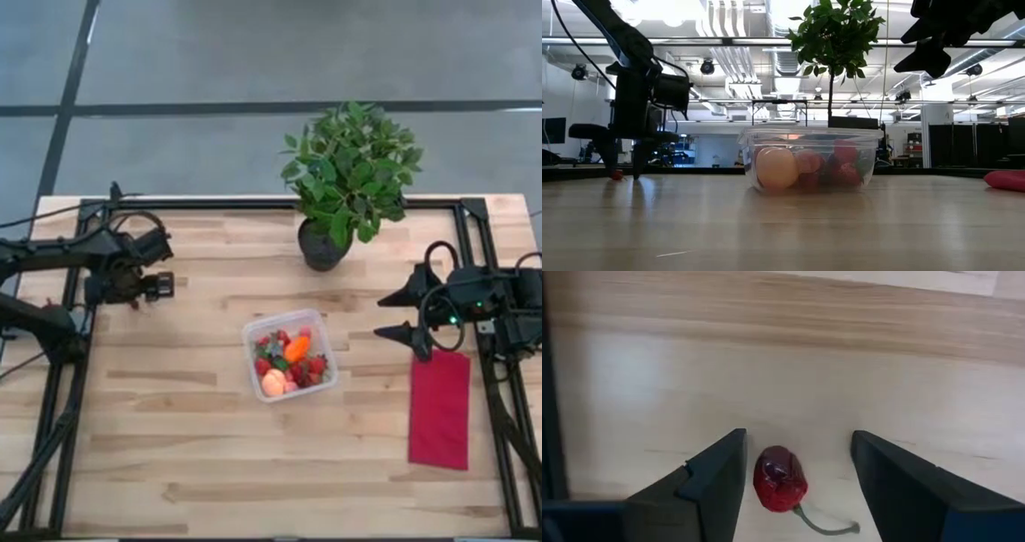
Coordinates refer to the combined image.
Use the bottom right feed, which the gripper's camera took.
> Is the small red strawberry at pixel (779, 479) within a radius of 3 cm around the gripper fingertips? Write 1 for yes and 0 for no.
1
